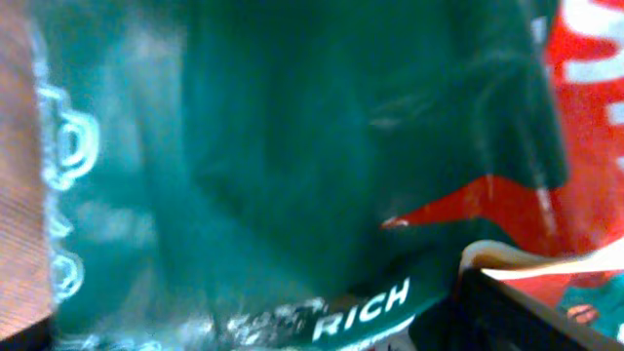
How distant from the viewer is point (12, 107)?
7.6 cm

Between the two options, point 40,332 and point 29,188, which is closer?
point 40,332

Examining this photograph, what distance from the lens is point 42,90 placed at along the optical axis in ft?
0.25

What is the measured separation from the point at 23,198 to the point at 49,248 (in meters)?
0.01

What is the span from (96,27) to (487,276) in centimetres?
12.0

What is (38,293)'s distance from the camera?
0.299ft

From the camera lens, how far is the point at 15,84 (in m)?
0.07

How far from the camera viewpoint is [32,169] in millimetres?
81

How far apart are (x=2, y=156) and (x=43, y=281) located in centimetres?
3.7

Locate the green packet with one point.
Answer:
(273, 167)

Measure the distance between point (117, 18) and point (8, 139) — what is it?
0.134 feet

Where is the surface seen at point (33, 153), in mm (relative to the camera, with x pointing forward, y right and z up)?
(80, -72, 6)

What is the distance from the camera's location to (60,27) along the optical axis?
0.243ft

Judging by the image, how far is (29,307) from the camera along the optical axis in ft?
0.30

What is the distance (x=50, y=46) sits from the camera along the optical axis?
75 millimetres

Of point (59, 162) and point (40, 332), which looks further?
point (59, 162)

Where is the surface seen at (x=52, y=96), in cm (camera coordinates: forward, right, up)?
(7.8, -6.5, 2.0)
